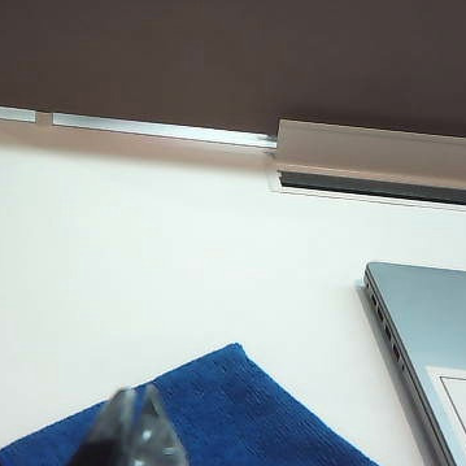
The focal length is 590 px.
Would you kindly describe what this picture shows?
A blue cloth lies on a white table near a closed grey laptop, with part of a gripper blurred at the bottom edge.
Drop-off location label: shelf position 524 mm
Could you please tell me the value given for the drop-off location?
The drop-off location is given as 524 mm.
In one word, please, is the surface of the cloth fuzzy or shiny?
Fuzzy
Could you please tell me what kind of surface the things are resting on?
A white tabletop
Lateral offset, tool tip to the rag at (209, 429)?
0.6 inches to the right
